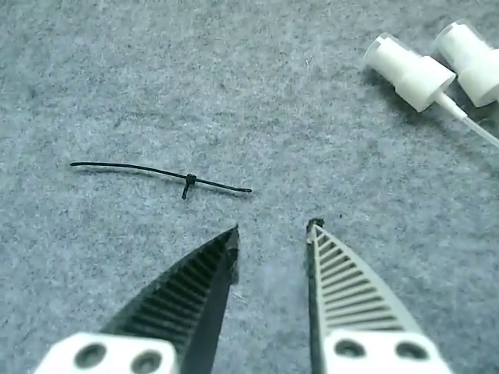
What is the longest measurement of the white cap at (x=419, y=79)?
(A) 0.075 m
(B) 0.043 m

B

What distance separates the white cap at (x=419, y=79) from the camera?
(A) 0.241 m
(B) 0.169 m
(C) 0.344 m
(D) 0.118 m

B

